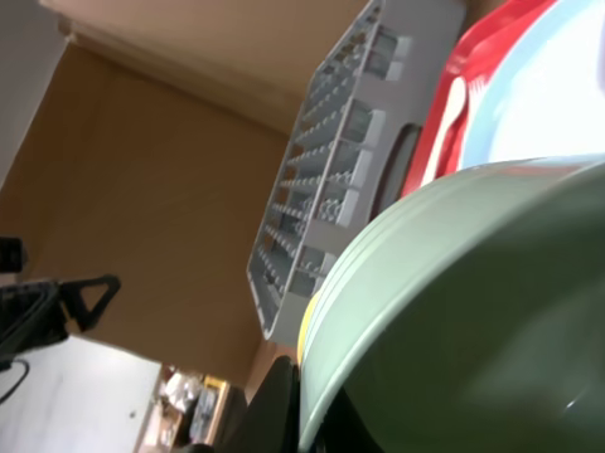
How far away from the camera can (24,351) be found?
0.403 m

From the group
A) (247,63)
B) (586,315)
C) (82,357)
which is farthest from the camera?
(82,357)

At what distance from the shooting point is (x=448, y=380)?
13.0 centimetres

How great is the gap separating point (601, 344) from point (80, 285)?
19.58 inches

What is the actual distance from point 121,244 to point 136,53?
0.507m

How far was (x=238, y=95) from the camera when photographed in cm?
111.9

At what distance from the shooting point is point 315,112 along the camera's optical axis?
88.6 cm

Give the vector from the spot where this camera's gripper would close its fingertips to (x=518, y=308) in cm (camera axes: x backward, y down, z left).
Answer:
(-3.0, -0.9, -6.7)

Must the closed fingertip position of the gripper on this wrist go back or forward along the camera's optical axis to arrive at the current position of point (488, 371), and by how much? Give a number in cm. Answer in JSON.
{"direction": "forward", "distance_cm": 3.6}

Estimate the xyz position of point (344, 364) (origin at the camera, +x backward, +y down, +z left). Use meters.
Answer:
(-0.065, 0.022, -0.007)

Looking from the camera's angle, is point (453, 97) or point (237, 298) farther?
point (237, 298)

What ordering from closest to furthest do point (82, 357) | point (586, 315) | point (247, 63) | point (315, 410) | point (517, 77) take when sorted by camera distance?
point (315, 410), point (586, 315), point (517, 77), point (247, 63), point (82, 357)

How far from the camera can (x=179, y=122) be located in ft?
3.564

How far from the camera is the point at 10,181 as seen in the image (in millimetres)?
1011

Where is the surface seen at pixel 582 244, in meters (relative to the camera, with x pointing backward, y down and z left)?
(-0.112, 0.005, -0.077)

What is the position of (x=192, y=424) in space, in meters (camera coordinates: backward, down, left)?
(-2.032, 0.991, 0.551)

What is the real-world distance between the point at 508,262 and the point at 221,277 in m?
1.018

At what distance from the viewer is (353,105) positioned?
49.5 cm

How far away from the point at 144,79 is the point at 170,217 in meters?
0.373

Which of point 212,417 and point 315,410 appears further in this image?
point 212,417

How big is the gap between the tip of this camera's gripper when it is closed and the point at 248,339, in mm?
1045

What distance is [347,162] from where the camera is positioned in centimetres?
50.9

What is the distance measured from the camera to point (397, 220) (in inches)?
3.67

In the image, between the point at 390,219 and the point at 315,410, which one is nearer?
the point at 315,410

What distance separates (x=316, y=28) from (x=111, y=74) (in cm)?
60.8

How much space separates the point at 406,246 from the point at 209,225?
1.044 meters

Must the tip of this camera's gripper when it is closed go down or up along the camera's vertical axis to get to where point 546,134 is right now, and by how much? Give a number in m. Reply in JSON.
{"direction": "up", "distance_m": 0.101}
